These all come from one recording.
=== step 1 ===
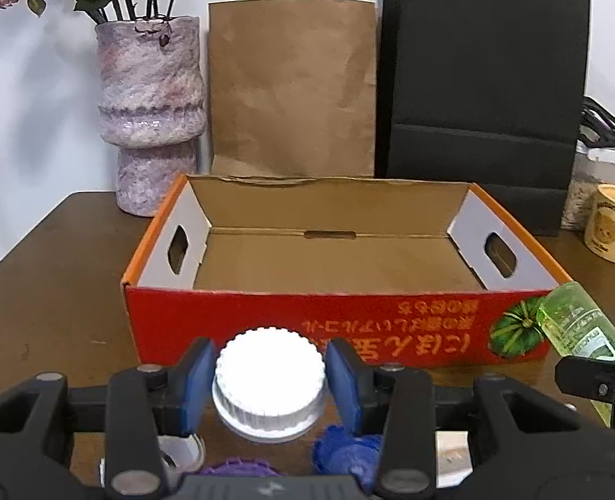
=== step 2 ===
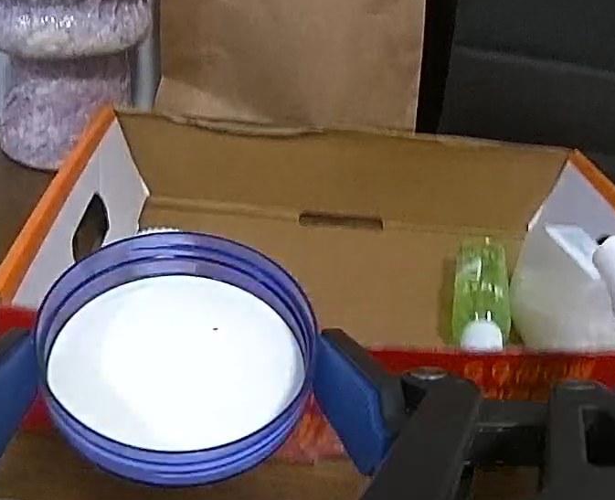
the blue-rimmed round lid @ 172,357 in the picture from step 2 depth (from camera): 6 inches
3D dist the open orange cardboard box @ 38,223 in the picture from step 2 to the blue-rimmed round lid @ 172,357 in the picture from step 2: 6 inches
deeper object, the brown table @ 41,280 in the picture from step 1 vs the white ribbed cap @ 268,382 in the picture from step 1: The brown table
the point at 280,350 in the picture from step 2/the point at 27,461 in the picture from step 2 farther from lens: The point at 27,461 in the picture from step 2
